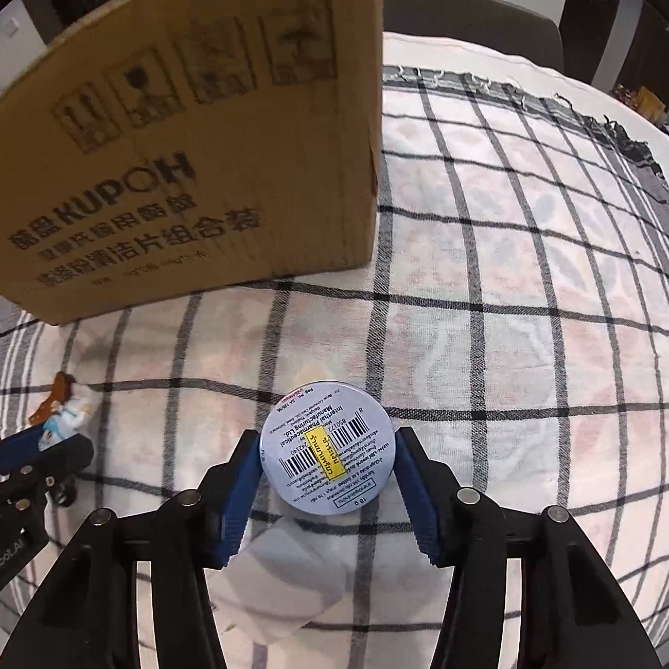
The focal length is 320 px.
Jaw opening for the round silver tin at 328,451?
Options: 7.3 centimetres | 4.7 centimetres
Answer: 4.7 centimetres
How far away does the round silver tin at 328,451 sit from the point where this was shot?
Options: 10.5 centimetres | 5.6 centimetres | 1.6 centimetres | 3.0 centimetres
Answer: 10.5 centimetres
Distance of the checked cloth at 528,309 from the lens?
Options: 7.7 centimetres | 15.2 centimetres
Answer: 15.2 centimetres
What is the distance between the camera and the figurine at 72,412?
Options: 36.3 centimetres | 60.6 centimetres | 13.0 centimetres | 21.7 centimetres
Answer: 13.0 centimetres
